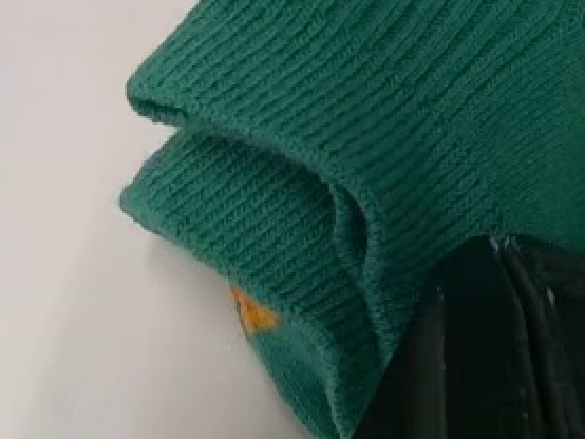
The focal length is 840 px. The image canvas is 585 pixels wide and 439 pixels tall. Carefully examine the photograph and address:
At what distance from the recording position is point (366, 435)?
68mm

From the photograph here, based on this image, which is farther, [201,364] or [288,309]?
[201,364]

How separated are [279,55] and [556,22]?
0.118 ft

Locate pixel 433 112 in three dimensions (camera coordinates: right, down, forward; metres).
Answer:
(0.016, -0.012, 0.095)

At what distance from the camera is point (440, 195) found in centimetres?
9.2

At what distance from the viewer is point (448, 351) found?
0.068 m

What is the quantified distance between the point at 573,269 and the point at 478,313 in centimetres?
1.0

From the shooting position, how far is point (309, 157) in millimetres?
90

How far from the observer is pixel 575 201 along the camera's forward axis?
92 millimetres

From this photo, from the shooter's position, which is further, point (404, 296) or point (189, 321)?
point (189, 321)

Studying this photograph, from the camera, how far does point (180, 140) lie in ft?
0.328

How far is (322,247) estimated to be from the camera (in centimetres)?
9.3

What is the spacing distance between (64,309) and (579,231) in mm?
82

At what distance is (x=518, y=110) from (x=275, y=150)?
0.029 meters

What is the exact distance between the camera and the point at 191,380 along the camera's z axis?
12.7cm

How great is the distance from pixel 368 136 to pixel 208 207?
0.019 meters

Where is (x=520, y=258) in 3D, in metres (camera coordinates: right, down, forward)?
(0.021, 0.004, 0.075)

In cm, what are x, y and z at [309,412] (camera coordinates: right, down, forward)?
(0.3, 2.6, 11.6)

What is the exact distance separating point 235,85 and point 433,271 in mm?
32

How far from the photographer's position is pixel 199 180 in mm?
97
